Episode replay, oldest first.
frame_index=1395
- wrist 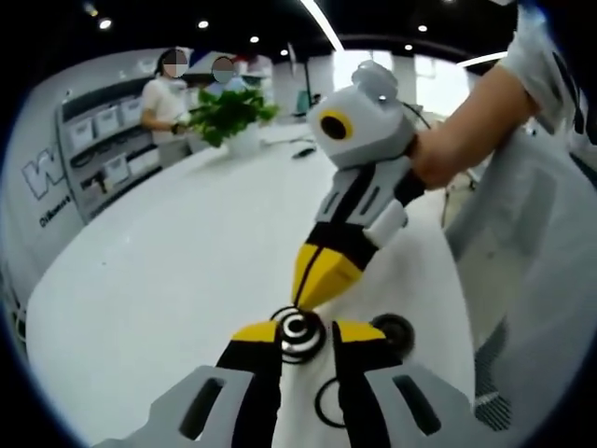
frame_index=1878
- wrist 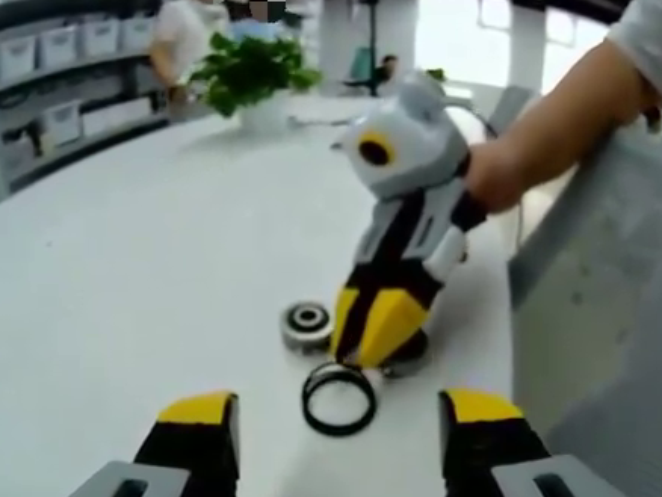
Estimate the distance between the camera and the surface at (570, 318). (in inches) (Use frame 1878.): 8.5
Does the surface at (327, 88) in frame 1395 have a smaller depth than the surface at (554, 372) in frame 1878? No
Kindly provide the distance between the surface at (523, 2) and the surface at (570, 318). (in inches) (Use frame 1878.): 207.8
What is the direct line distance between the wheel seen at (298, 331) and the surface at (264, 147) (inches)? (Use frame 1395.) 33.8
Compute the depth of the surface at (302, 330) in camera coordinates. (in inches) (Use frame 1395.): 5.4
